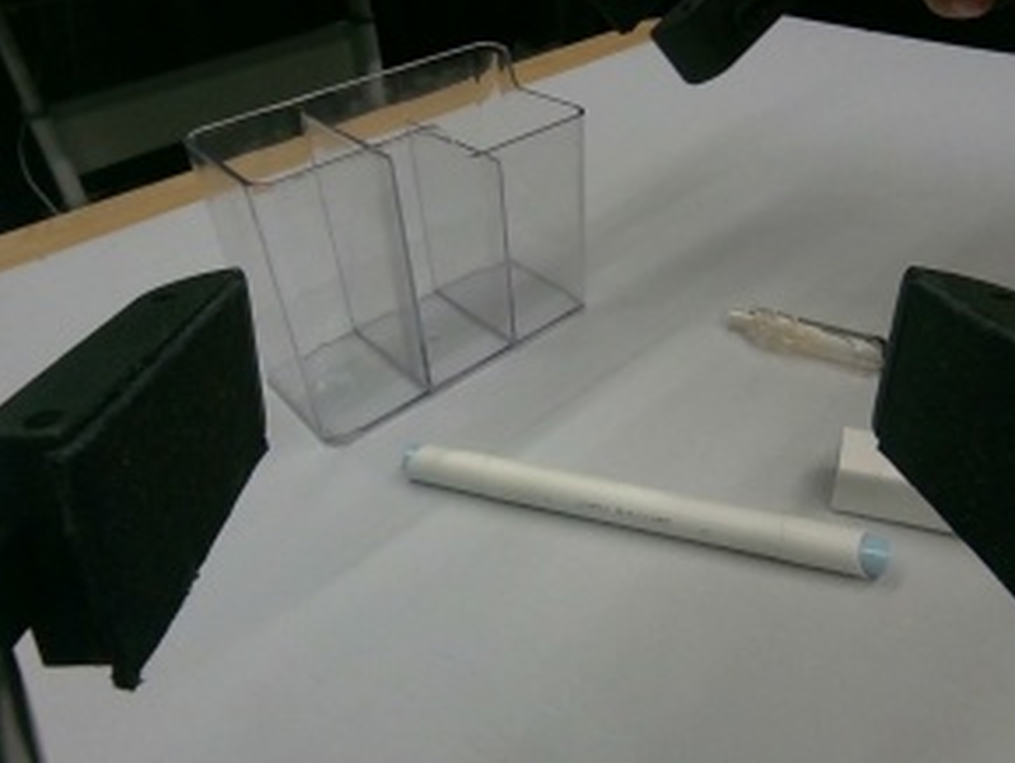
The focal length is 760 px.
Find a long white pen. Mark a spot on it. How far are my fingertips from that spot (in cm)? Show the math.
Where the fingertips would meet: at (585, 357), depth: about 11.2 cm
Long white pen: at (810, 544), depth: about 21.1 cm
Forward = object depth - fingertip depth = 21.1 - 11.2 = 9.9 cm
Right of the fingertips: about 7.2 cm
Down from the fingertips: about 5.4 cm
Straight-line distance = sqrt(forward^2 + right^2 + down^2) = sqrt(9.9^2 + 7.2^2 + 5.4^2) = 13.4 cm
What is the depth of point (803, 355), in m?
0.293
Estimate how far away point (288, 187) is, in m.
0.221
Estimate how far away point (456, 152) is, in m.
0.251
